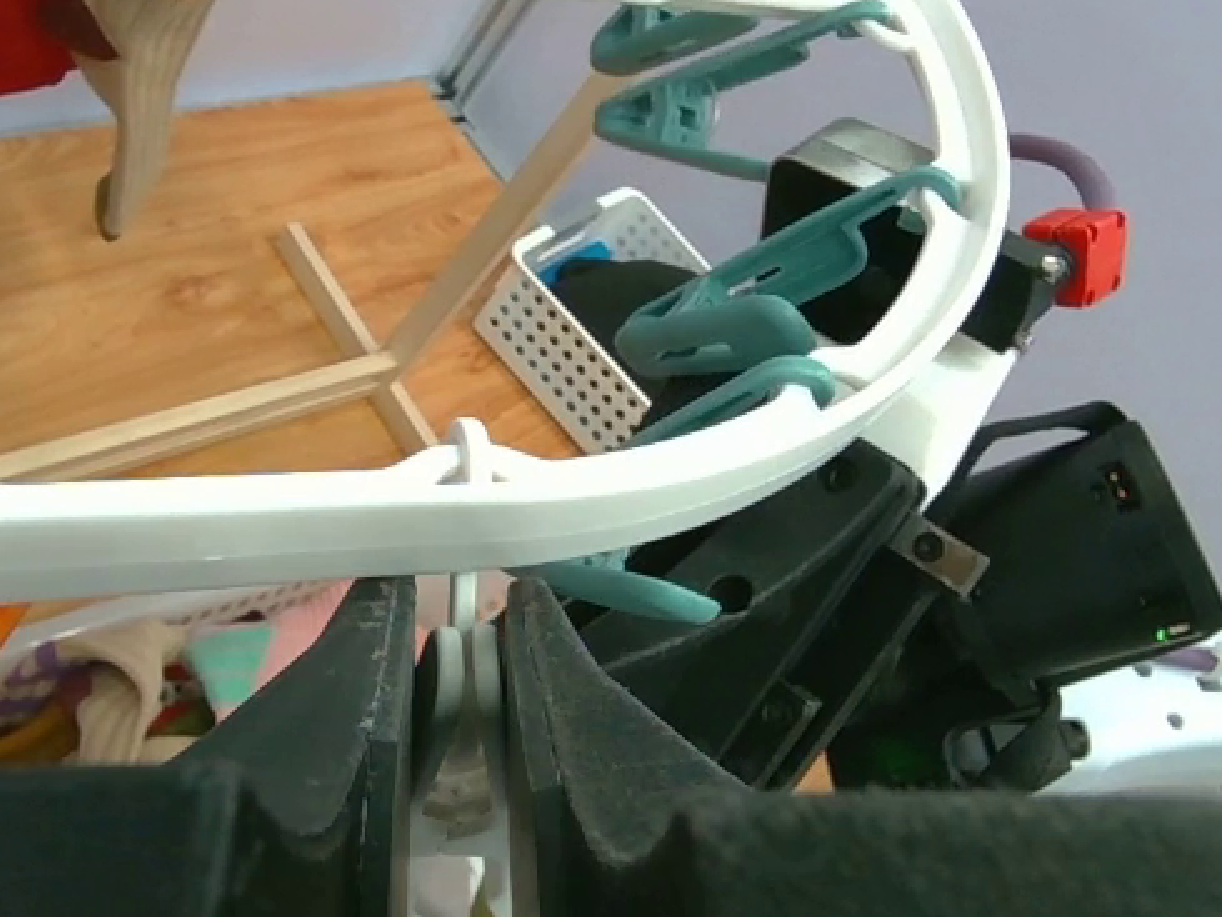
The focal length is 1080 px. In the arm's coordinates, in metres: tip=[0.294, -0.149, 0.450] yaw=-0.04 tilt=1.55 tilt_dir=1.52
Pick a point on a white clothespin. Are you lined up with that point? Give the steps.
White clothespin: pixel (466, 700)
Going straight down, the gripper lands at: (464, 582)
Gap right in the picture ≈ -0.005 m
Gap up in the picture ≈ -0.023 m
Picture right, in the arm's axes = (cos(yaw), sin(yaw)) = (cos(-0.04), sin(-0.04)) = (0.999, -0.040)
Picture up, in the arm's axes = (-sin(yaw), cos(yaw)) = (0.040, 0.999)
Move = gap right · picture right + gap up · picture up = -0.005 · (0.999, -0.040) + (-0.023) · (0.040, 0.999) = (-0.006, -0.023) m
Goal = tip + move = (0.294, -0.149) + (-0.006, -0.023) = (0.288, -0.172) m
Distance to move = √((-0.006)² + (-0.023)²) = 0.024 m
Lined up (within 0.02 m)? 0.024 ≥ 0.02, so no
